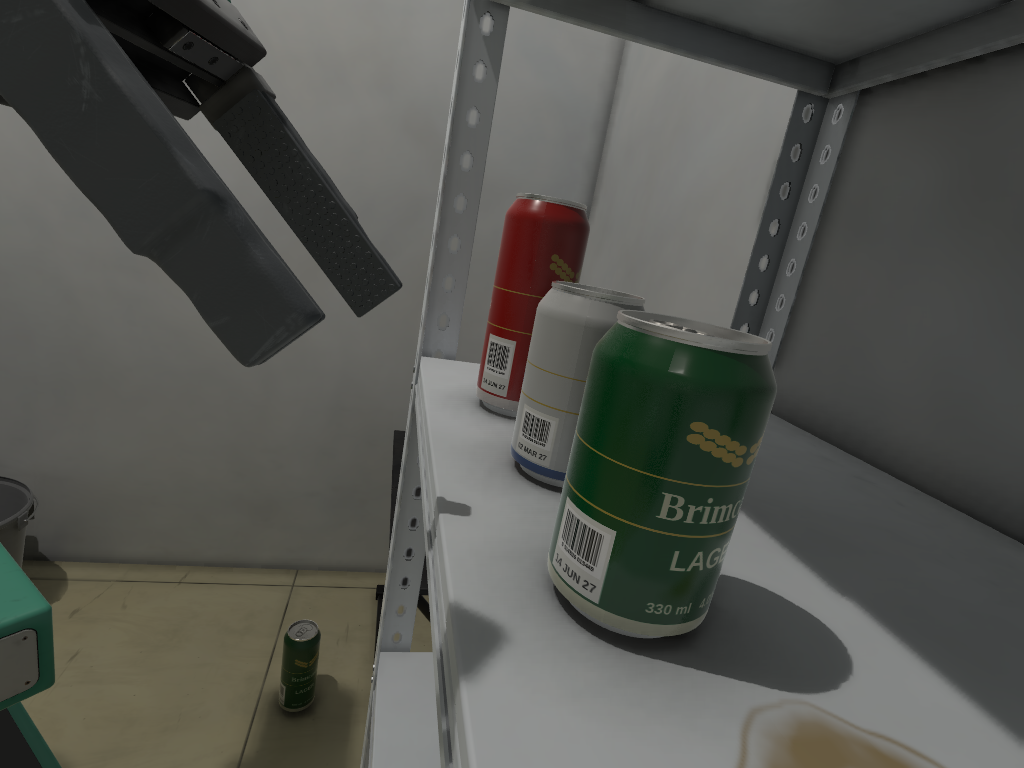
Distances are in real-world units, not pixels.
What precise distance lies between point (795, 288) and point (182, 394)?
1.272 m

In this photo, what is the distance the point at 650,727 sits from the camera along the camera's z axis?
6.40 inches

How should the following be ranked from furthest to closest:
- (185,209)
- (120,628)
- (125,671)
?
(120,628), (125,671), (185,209)

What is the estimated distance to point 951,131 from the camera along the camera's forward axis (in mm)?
456

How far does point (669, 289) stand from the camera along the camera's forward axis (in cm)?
89.2

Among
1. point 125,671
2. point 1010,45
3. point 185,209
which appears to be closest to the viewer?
point 185,209

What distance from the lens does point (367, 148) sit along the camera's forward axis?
1.182 metres

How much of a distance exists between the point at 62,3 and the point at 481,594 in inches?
8.17

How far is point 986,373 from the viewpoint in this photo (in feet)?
1.338

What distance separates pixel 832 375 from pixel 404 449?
44.9cm

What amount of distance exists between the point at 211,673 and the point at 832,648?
1231mm

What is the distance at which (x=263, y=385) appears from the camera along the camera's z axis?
1283 millimetres

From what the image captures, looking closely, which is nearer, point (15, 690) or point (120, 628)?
point (15, 690)

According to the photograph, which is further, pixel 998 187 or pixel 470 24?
pixel 470 24

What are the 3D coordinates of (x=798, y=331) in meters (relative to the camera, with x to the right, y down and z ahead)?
(0.319, -0.059, 0.600)

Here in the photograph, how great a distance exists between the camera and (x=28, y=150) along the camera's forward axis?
42.03 inches

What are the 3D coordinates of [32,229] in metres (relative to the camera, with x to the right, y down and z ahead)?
(-0.985, -0.318, 1.106)

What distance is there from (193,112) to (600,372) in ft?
0.665

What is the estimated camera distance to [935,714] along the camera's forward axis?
0.190 meters

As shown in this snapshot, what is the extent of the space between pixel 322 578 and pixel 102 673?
481 mm

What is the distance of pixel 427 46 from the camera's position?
114.9 centimetres

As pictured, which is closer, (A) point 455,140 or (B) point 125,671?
(A) point 455,140

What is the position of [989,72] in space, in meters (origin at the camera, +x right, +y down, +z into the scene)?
(0.383, -0.250, 0.432)
